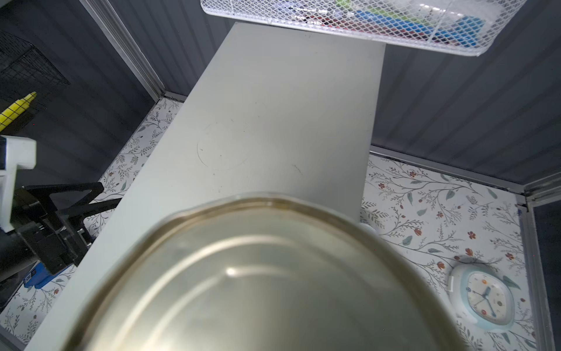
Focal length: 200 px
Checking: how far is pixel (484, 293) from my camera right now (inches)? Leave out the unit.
15.4
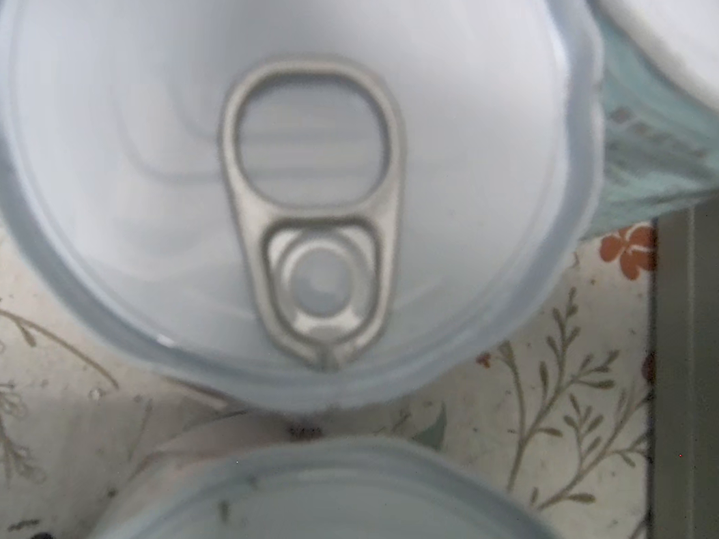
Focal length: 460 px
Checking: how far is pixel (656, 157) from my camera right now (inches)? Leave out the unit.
3.3
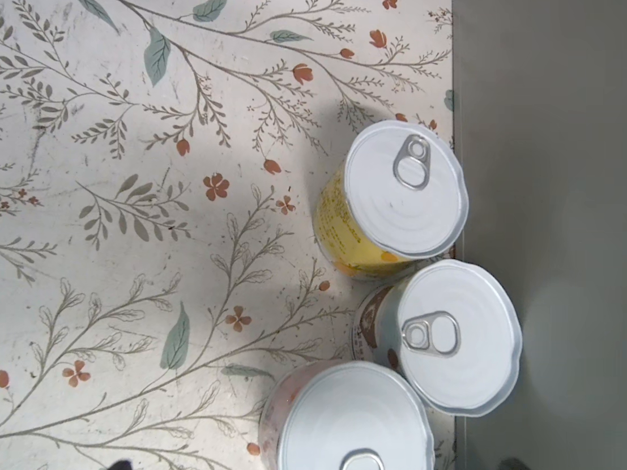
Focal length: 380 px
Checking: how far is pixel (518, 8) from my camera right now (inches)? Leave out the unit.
10.2
